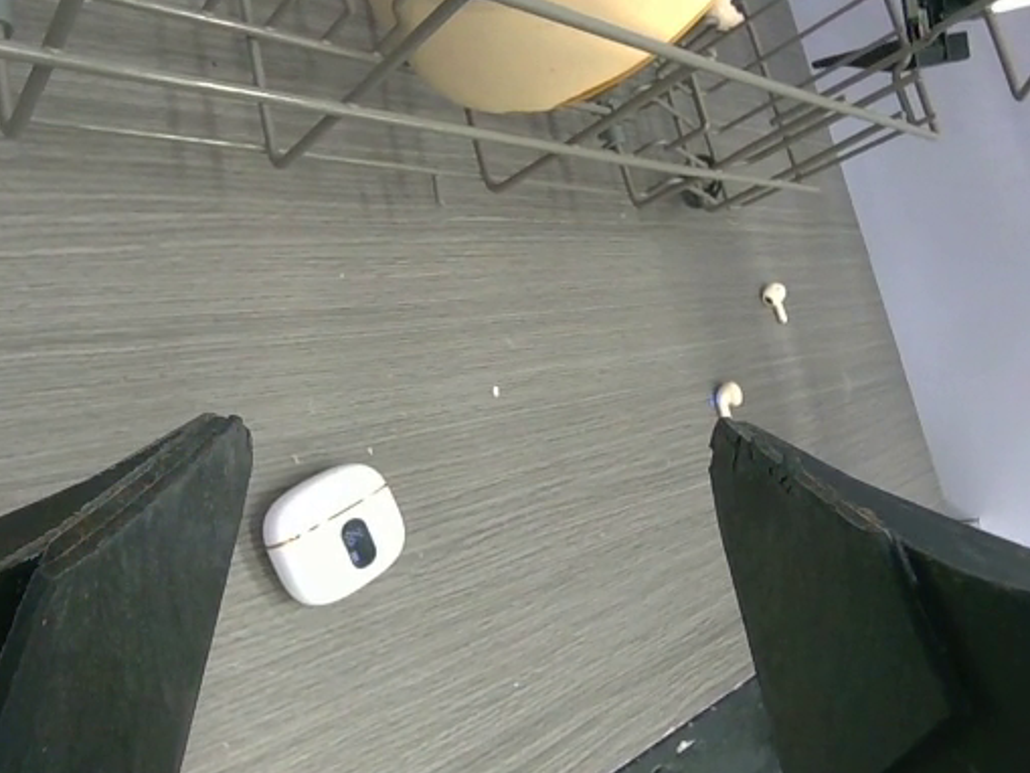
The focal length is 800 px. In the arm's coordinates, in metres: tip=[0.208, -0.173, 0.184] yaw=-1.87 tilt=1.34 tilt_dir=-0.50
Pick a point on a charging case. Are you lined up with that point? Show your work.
Charging case: pixel (336, 531)
Spot straight below the gripper: (161, 543)
Gap right in the picture ≈ 0.054 m
Gap up in the picture ≈ 0.007 m
Picture right, in the arm's axes = (cos(yaw), sin(yaw)) = (cos(-1.87), sin(-1.87)) = (-0.295, -0.956)
Picture up, in the arm's axes = (-sin(yaw), cos(yaw)) = (0.956, -0.295)
Move = gap right × picture right + gap up × picture up = 0.054 × (-0.295, -0.956) + 0.007 × (0.956, -0.295) = (-0.009, -0.054) m
Goal = tip + move = (0.208, -0.173) + (-0.009, -0.054) = (0.199, -0.227) m
Distance to move = √((-0.009)² + (-0.054)²) = 0.055 m
Lined up (within 0.02 m)? 0.055 ≥ 0.02, so no
